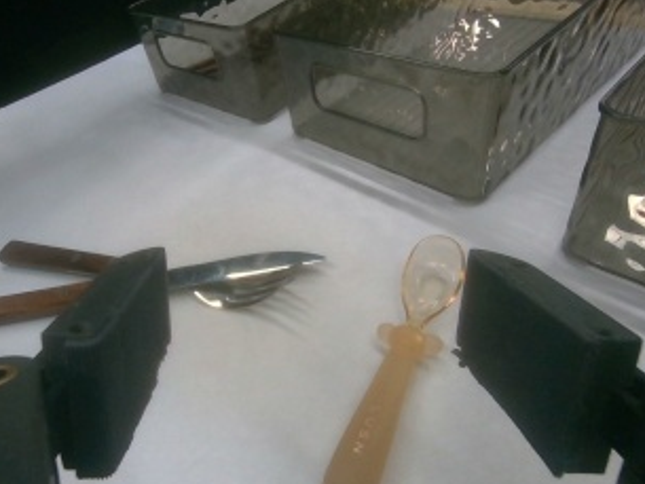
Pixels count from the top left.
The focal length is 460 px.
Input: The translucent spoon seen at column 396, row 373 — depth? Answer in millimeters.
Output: Around 188 mm.
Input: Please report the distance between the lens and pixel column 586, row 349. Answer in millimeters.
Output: 71 mm, roughly.
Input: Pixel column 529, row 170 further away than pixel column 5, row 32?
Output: no
